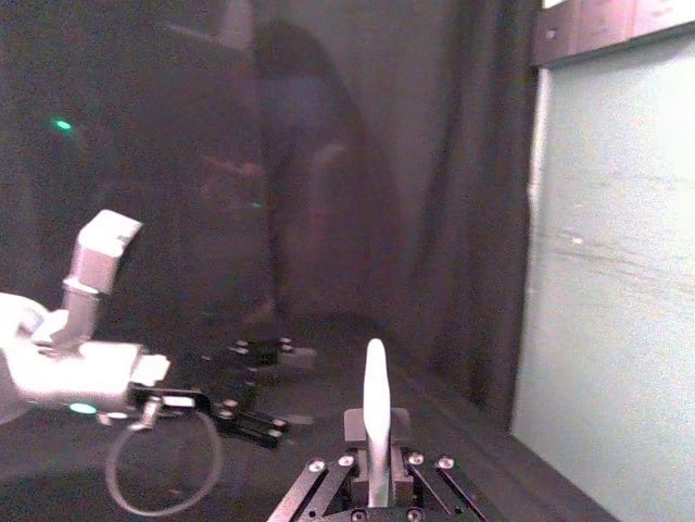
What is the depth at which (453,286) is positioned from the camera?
870 millimetres

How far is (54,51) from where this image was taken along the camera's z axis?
65.8 cm

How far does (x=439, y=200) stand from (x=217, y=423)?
2.018 ft

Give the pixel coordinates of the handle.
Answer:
[376, 408]

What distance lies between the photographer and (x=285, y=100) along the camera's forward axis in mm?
757

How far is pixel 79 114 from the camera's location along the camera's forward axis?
68.6cm

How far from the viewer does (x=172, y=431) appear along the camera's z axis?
1.591ft

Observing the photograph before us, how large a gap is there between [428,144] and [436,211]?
129 mm

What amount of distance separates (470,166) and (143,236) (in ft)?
2.010

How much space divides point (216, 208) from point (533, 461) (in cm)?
62.6

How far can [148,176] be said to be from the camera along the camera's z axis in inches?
28.91

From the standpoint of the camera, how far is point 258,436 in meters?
0.338

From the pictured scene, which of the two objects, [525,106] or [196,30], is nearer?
[196,30]

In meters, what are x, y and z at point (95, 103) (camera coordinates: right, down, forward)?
(-0.408, -0.257, 0.687)

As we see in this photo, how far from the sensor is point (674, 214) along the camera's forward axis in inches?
23.28

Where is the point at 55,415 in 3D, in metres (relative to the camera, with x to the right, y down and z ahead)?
(-0.349, 0.184, 0.508)

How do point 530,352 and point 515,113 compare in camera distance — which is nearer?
point 515,113

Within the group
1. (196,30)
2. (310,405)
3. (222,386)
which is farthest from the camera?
(196,30)
